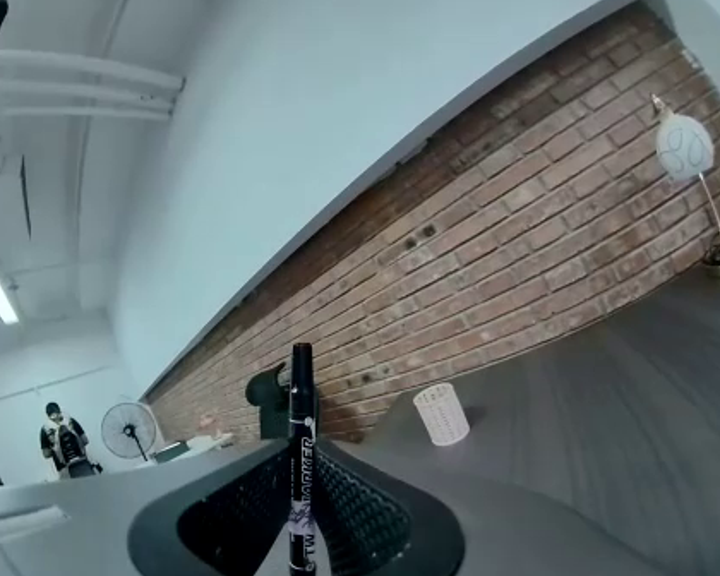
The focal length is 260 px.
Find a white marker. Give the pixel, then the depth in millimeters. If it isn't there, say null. null
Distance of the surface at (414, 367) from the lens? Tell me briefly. Close to 874 millimetres.
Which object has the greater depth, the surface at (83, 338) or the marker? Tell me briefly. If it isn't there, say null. the surface at (83, 338)
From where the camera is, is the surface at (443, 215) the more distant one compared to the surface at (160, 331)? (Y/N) N
